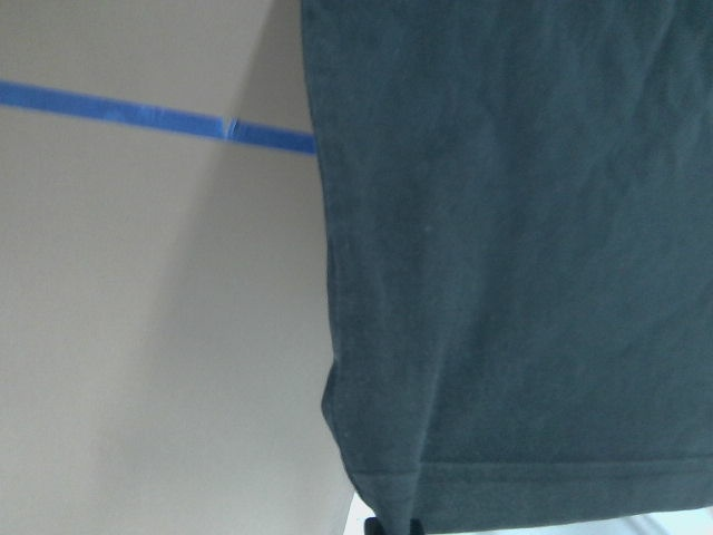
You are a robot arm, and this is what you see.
[request] How much further from the camera does the surface at 597,475 appear to be than the surface at 439,203?
[reply] 44 mm
[request] How much further from the camera does the surface at 50,458 appear to be than the surface at 210,32?
[reply] 61 mm
[request] Camera distance of the surface at 624,20?
[reply] 246 mm
